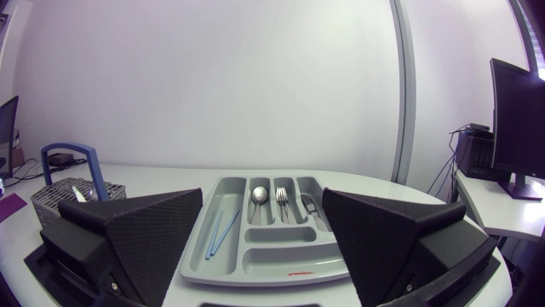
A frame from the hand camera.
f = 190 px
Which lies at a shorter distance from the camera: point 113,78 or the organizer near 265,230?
the organizer near 265,230
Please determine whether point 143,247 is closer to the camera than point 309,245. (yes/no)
yes
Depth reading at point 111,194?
245mm
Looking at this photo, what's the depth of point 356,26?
717mm
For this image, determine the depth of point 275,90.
764mm
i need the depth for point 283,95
770mm
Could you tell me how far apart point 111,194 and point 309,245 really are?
346mm
